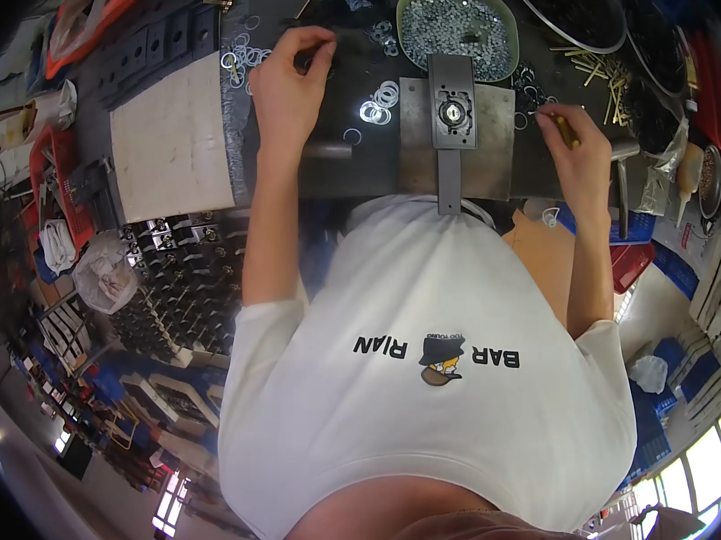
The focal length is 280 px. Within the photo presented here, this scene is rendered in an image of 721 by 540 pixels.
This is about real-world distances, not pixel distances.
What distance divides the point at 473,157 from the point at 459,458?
0.324 metres

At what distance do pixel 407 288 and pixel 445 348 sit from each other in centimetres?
8.6

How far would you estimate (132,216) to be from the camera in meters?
0.440

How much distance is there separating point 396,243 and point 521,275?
177 mm

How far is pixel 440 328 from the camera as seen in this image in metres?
0.261

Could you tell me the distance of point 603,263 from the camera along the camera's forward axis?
252 millimetres

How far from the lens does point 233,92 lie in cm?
30.9

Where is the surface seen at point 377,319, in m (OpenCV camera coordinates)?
(0.017, 0.050, 0.277)

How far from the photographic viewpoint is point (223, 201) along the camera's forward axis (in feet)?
1.284

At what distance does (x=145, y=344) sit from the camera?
1180mm

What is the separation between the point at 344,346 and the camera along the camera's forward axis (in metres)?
0.261

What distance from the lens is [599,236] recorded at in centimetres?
23.5

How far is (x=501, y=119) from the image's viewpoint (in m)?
0.272

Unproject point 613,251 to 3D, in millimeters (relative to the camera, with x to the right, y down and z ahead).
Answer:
(1194, -78, 901)

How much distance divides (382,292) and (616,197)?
16.20 inches

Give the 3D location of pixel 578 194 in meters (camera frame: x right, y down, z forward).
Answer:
(0.230, -0.079, 0.219)
